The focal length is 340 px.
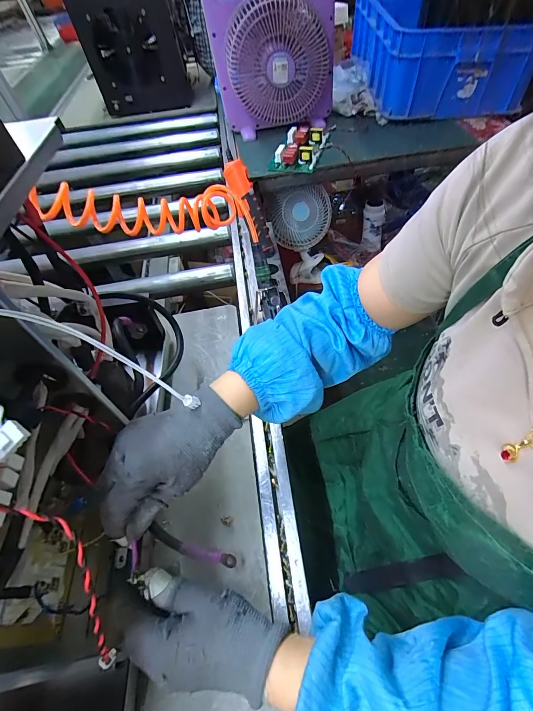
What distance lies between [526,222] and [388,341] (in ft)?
0.639

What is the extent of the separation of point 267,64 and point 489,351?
0.940 metres

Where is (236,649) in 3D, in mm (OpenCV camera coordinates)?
(-21, 216, 254)

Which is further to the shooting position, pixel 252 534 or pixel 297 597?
pixel 252 534

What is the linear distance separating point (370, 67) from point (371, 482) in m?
1.211

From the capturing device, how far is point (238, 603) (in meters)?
0.281

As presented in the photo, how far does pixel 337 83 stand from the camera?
1001mm

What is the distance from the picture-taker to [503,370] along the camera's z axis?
0.206m

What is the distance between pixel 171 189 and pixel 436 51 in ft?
2.506

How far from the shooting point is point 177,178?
971 mm

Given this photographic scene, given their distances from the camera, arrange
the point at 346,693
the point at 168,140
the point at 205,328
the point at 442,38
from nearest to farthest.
the point at 346,693, the point at 205,328, the point at 442,38, the point at 168,140

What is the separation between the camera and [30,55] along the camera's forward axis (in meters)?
1.719

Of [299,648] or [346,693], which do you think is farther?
[299,648]

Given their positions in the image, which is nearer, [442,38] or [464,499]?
[464,499]

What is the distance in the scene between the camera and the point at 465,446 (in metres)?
0.232

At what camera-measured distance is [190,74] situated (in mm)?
1327

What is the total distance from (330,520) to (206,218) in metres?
0.560

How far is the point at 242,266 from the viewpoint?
0.715 m

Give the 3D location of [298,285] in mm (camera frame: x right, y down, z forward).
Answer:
(119, -246, 1190)

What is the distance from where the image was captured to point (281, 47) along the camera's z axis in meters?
0.823

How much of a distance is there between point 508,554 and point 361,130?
3.362 feet

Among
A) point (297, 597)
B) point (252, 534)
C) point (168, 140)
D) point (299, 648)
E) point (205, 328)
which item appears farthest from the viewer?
point (168, 140)

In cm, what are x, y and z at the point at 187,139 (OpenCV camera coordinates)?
(-24.2, -68.8, 111.9)
